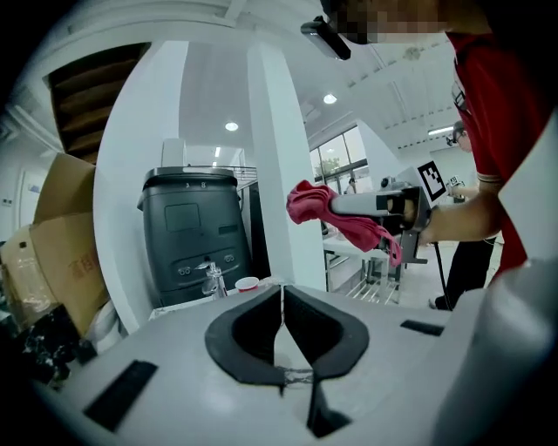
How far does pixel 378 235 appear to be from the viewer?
14.2 cm

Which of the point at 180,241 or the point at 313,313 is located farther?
the point at 180,241

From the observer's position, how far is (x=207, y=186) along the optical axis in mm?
612

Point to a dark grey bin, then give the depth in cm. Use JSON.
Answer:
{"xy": [193, 233], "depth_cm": 55.3}

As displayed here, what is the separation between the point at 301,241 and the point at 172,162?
1685mm

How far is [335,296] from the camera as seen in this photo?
0.08 meters

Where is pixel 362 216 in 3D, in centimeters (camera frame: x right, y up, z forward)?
(10.7, 0.7, 15.5)

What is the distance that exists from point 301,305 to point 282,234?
1.674ft

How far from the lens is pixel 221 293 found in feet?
1.06

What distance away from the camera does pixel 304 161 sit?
613 millimetres

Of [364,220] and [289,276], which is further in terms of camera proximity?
[289,276]

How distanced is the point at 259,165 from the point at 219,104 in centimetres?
282.7

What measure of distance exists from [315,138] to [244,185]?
5307mm

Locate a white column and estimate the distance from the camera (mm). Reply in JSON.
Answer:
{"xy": [280, 173], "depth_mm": 545}

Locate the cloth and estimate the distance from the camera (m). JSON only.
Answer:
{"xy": [341, 219], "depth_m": 0.167}

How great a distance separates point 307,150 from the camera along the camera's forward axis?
0.63m

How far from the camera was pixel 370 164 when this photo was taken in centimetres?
396.3

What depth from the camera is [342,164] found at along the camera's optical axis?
5146mm

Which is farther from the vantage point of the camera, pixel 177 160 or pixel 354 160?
pixel 354 160

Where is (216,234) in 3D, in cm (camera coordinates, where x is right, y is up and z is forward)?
(-32.2, -6.6, 62.8)
